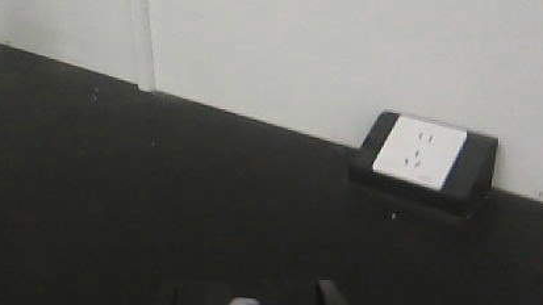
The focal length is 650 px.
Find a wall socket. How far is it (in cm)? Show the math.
Location: (420, 151)
Endpoints: (385, 140), (453, 161)
Size in pixels = √((453 - 385)² + (161 - 140)²) = 71 px
Actual size ≈ 8.4 cm
Depth = focal length · actual size / size in pixels = 650 · 8.4 / 71 = 76.9 cm
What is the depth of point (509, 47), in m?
0.710
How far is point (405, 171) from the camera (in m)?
0.764
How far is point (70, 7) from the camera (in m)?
1.149
